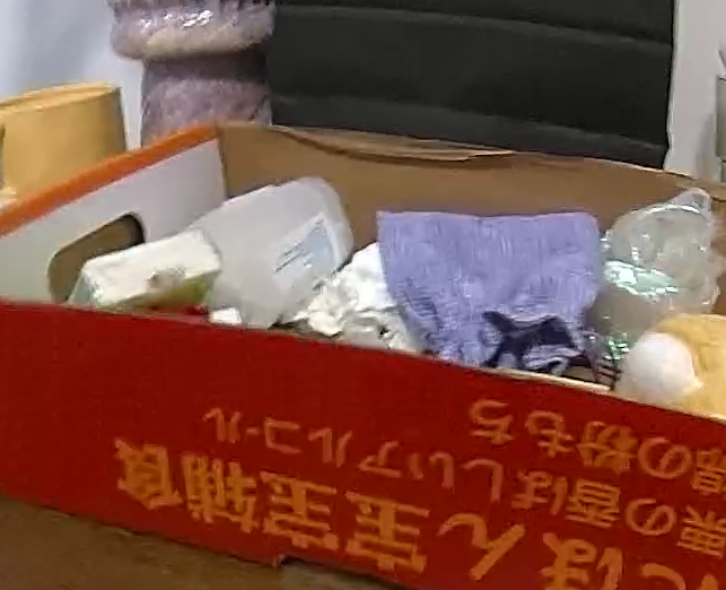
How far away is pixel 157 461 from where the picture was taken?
0.21m

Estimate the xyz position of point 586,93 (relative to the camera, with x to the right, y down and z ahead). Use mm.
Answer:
(135, -128, 492)

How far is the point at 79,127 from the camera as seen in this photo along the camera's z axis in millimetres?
543

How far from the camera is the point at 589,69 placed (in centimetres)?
48.6

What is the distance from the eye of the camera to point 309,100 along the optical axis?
558mm

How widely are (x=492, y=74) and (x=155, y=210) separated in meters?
0.24

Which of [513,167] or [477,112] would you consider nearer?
[513,167]

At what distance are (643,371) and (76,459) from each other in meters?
0.16

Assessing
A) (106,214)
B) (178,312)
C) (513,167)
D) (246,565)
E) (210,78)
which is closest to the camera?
(246,565)

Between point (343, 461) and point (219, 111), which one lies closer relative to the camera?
point (343, 461)

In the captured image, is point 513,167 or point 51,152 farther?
point 51,152

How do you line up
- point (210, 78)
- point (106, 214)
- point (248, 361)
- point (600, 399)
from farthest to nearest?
1. point (210, 78)
2. point (106, 214)
3. point (248, 361)
4. point (600, 399)

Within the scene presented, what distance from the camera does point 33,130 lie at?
1.741 feet

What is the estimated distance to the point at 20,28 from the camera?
0.77m

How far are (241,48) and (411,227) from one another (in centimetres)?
29.3

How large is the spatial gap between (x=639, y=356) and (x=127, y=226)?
22.1 centimetres

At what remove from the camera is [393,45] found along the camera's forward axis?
20.75 inches

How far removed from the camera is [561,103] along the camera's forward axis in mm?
500

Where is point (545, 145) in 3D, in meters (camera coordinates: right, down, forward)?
(0.112, -0.097, 0.511)

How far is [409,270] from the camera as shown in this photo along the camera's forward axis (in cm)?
31.7

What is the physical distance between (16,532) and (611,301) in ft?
0.74

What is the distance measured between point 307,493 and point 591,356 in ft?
0.37

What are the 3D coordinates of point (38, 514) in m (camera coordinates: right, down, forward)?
(-0.098, 0.064, 0.235)
